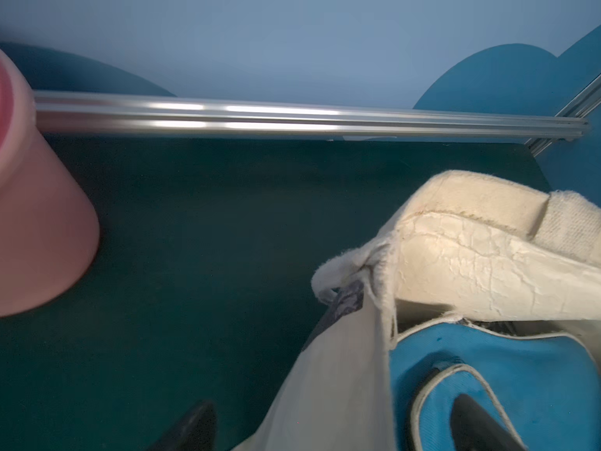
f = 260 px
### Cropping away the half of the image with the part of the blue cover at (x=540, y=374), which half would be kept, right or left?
left

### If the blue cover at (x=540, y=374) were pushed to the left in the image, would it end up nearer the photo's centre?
yes

